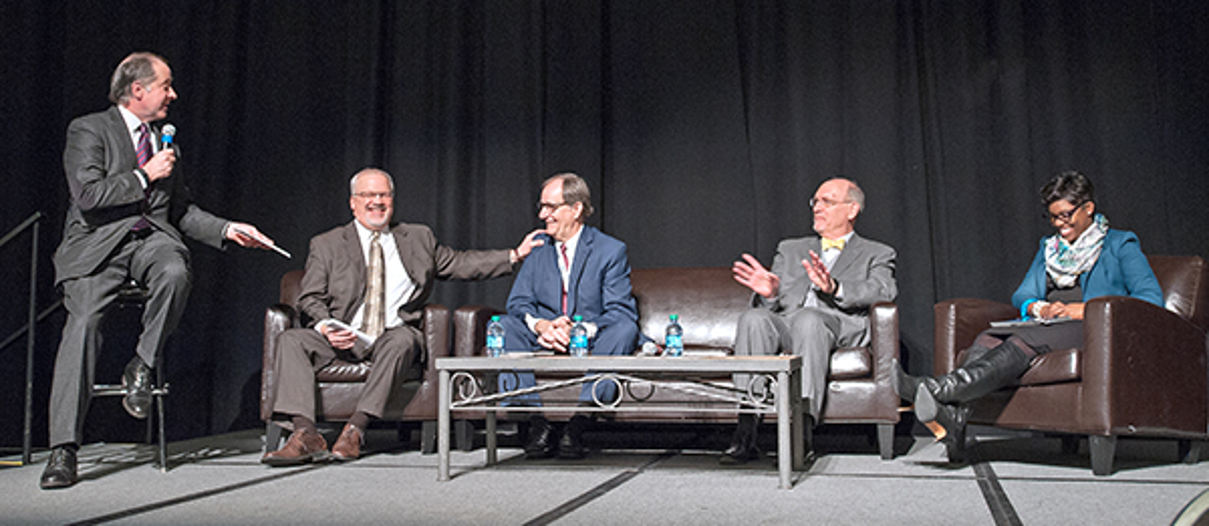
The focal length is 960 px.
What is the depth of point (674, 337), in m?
2.90
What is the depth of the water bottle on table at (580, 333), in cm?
297.7
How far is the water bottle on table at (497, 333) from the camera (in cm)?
309.4
